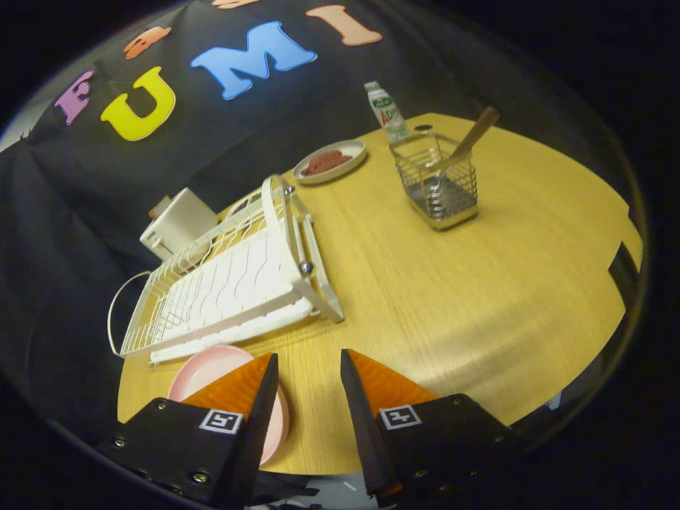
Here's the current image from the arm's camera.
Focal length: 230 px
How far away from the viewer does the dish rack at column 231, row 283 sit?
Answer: approx. 355 mm
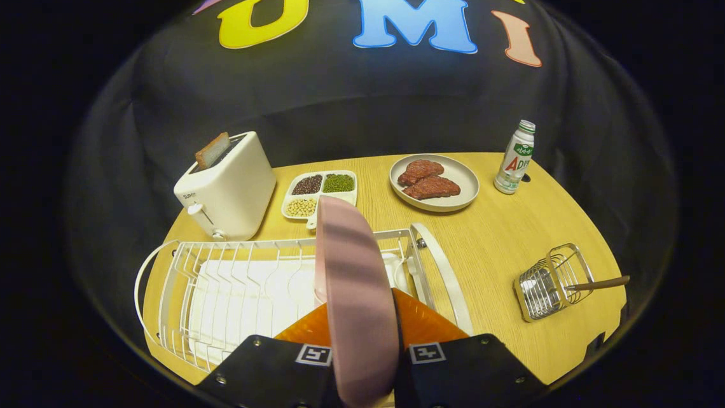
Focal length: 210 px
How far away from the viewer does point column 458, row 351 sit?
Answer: approx. 56 mm
